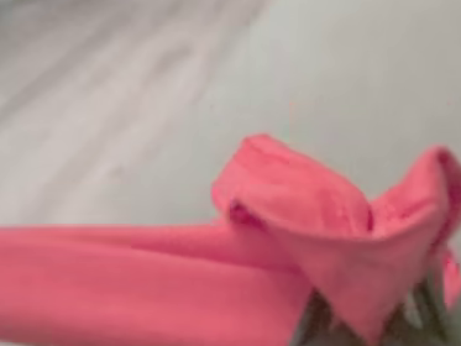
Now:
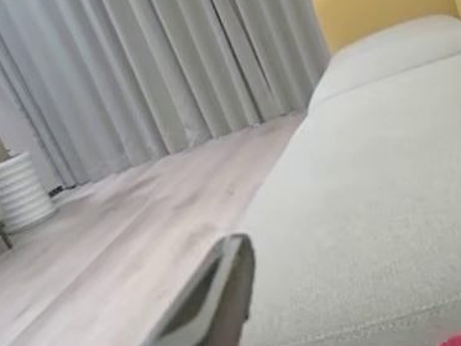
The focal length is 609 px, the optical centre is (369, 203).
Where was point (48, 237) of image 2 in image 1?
[12, 23]
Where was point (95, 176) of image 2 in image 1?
out of view
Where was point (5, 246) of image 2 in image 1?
out of view
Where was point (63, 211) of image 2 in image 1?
out of view
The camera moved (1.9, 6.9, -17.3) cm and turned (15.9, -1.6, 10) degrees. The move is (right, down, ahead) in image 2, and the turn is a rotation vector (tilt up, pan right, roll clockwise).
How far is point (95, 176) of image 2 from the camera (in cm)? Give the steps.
Match in image 1: out of view, so can't triangulate
Depth ~ 382.4 cm
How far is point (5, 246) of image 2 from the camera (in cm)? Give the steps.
Match in image 1: out of view, so can't triangulate
Depth ~ 290.4 cm
